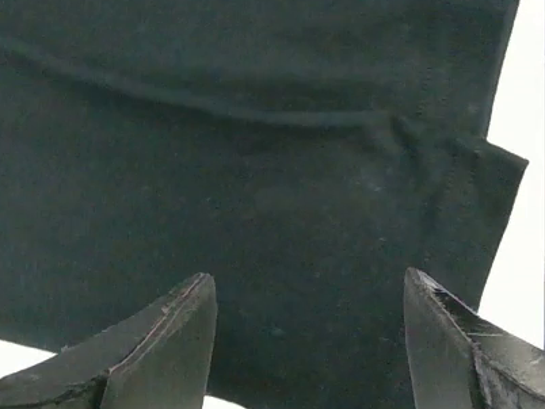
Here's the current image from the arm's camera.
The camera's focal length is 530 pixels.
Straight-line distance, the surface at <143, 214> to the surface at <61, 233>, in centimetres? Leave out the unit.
3.1
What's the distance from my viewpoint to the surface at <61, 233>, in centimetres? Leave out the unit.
19.4
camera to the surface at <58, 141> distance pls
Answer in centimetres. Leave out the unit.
19.3
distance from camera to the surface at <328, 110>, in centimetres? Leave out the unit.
17.8
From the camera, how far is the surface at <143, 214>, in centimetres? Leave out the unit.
18.9
